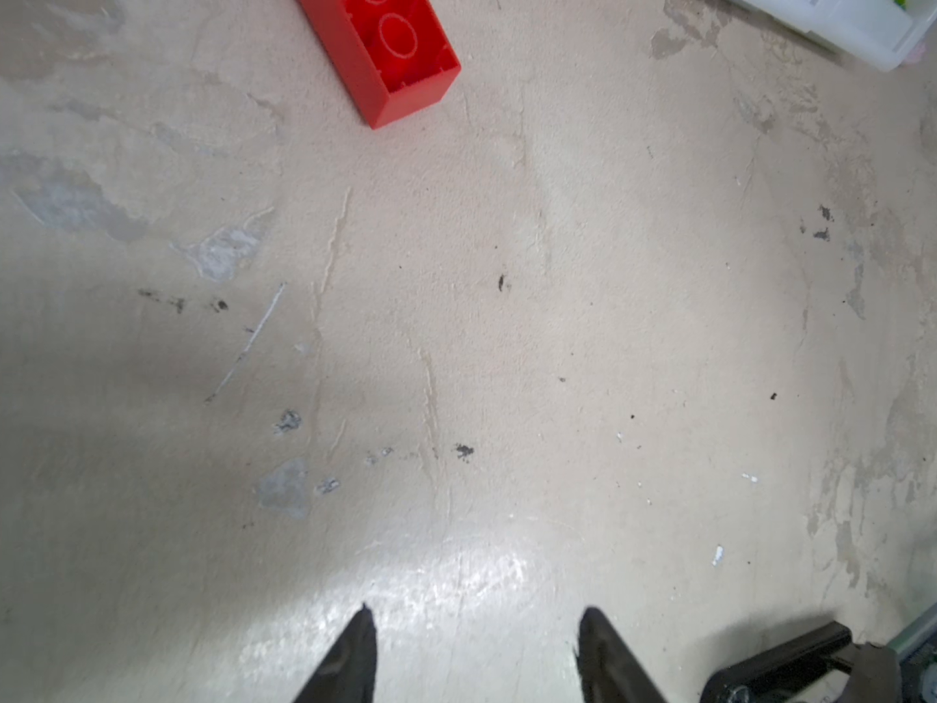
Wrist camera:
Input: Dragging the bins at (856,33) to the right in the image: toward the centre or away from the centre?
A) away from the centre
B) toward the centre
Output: A
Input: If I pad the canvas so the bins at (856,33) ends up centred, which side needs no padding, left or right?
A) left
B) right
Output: A
